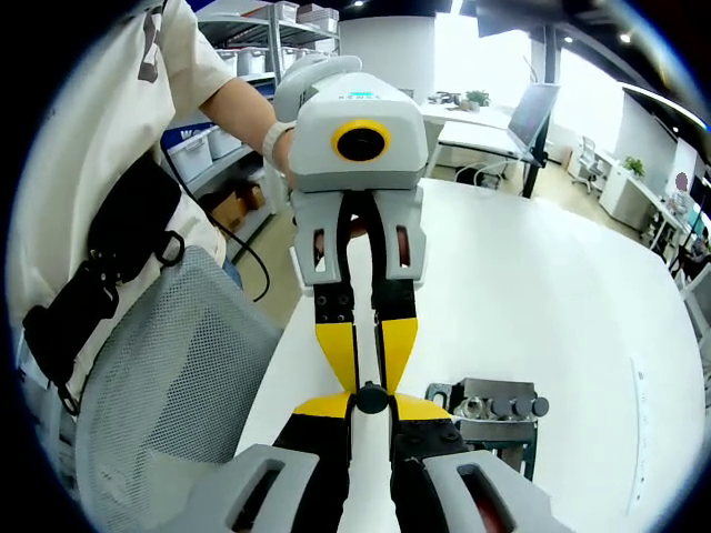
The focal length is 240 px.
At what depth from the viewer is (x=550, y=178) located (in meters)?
2.299

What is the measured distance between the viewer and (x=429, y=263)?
352 mm

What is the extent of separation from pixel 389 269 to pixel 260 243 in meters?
1.764

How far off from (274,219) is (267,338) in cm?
182.5

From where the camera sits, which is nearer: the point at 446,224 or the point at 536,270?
the point at 536,270

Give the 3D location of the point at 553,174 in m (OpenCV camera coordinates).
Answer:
(2.807, -1.598, 2.415)

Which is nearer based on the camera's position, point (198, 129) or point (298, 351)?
point (298, 351)

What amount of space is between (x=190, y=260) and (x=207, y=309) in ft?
0.194

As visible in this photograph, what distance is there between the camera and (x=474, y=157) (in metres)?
1.905

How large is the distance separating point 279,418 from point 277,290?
1241 millimetres

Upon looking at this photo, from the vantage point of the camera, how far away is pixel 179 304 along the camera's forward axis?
193mm

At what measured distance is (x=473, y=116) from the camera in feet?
5.401

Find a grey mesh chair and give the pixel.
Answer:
(157, 379)

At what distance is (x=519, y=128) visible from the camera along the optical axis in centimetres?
49.4

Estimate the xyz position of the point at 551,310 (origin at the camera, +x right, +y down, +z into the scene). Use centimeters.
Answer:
(28.1, 4.4, 27.5)

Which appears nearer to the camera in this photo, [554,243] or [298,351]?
[298,351]

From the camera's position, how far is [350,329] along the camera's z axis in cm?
13.1

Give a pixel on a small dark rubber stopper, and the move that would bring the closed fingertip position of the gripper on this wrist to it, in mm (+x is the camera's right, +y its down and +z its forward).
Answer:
(369,395), offset (-2, 1, -7)

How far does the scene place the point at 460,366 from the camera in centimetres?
24.1
